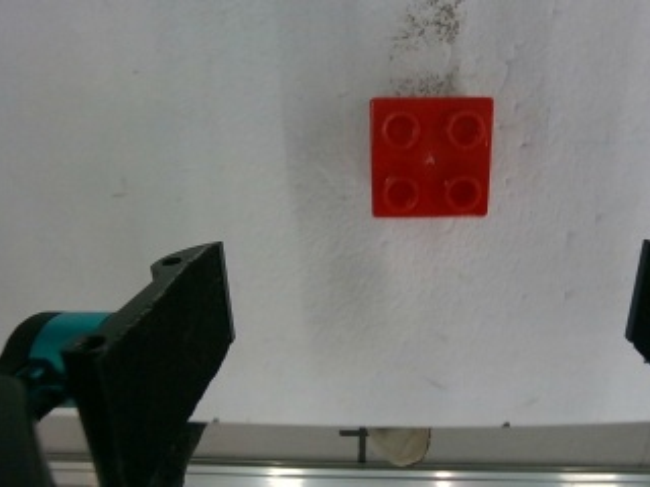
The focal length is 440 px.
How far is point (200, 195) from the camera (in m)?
0.159
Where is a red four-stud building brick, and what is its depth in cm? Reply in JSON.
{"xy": [431, 157], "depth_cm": 11.6}
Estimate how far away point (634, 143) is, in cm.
15.4
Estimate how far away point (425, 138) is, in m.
0.116
